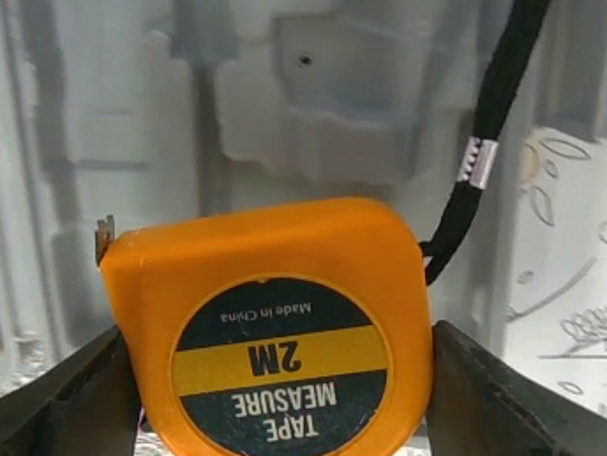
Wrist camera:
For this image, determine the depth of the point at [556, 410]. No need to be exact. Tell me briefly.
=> 94 millimeters, roughly.
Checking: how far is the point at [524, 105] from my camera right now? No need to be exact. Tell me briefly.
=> Maybe 164 millimeters.
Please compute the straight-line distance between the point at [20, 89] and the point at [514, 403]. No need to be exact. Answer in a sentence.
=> The distance is about 141 millimeters.
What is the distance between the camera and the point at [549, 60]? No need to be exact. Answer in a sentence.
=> I'd estimate 158 millimeters.
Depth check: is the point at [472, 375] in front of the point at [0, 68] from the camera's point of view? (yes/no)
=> yes
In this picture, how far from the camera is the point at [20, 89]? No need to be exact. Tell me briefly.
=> Looks like 175 millimeters.
